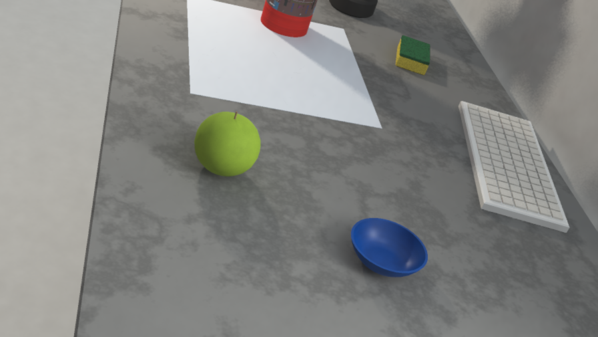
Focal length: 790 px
If you measured straight from the sponge at (413, 55) to the bowl at (388, 247) with a ruler, what would you get (cm)? -> 55.0
What depth would a depth sensor at the camera report for the sponge at (413, 55) (cm)? -> 141.9
Need to know the nearer one: the keyboard at (510, 168) or the bowl at (388, 247). -> bowl
Depth to the surface at (278, 127), please. Measure in cm. -> 113.5
How far back from the lens is the surface at (483, 196) (cm)? -> 111.6
